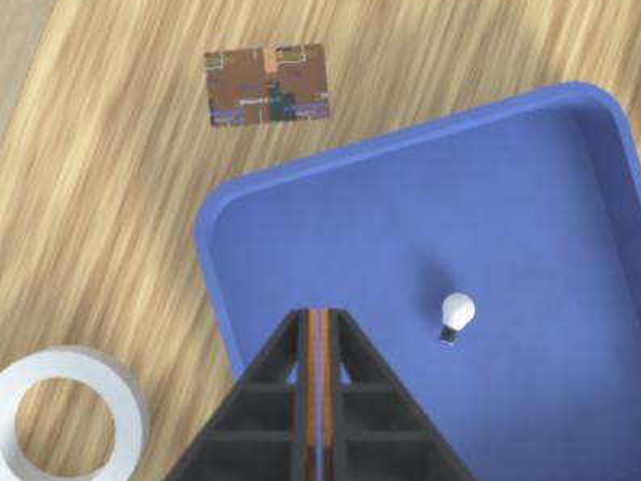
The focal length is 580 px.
[request] What's the range from the camera to the spot at [594, 283] (centimetres)? Format: JSON
[reply] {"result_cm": 43.3}
[request] For the log: distance between the tray at [541, 280] and the bulb at [456, 315] (centimetres)? Format: JSON
[reply] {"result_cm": 7.6}
[request] If you stretched a string from the spot at [296, 33] straight to the card at [267, 84], how long would it be (centimetres)? Format: JSON
[reply] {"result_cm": 4.3}
[request] The bulb at [456, 315] is how far from the camera (centimetres)? Format: JSON
[reply] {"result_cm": 40.4}
[request] I'm checking: the tray at [541, 280] further than 30 cm from the camera? Format: JSON
[reply] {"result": true}
[request] Say the depth of the card at [267, 84]. (in centimetres) Format: JSON
[reply] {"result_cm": 41.8}
